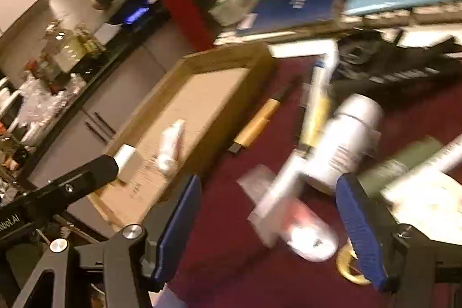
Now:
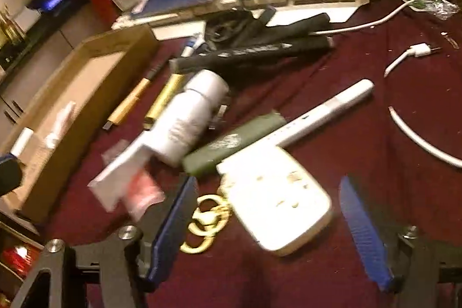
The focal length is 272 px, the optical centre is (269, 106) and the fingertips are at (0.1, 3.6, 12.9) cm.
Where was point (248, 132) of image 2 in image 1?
[408, 158]
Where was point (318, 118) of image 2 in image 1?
out of view
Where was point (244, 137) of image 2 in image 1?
[406, 164]
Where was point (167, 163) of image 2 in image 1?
[324, 191]
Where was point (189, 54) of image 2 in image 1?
[327, 76]
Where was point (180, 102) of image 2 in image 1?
[337, 128]
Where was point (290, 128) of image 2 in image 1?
[448, 153]
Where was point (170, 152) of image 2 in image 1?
[331, 180]
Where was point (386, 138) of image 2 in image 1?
out of view
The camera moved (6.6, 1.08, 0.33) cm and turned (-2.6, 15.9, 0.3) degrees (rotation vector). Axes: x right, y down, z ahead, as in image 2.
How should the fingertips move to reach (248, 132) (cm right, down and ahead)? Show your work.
In image 1: (408, 158)
Lens distortion: too large to triangulate
Estimated depth ≈ 19.7 cm
Right of the camera = (x - centre x) · depth / focal length = (248 - 269) · 19.7 / 272 = -1.5 cm
Down from the camera = (y - centre y) · depth / focal length = (132 - 106) · 19.7 / 272 = 1.9 cm
Offset = (right, down, depth) - fingertips = (-1.5, 1.9, 19.7) - (0.1, 3.6, 12.9) = (-1.6, -1.7, 6.8) cm
Between the fingers? no
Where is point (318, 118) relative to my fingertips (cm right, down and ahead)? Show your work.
In image 1: out of view, so can't triangulate
Estimated depth ≈ 19.1 cm
Right of the camera = (x - centre x) · depth / focal length = (318 - 269) · 19.1 / 272 = 3.4 cm
Down from the camera = (y - centre y) · depth / focal length = (118 - 106) · 19.1 / 272 = 0.8 cm
Offset = (right, down, depth) - fingertips = (3.4, 0.8, 19.1) - (0.1, 3.6, 12.9) = (3.3, -2.8, 6.2) cm
Between the fingers? no
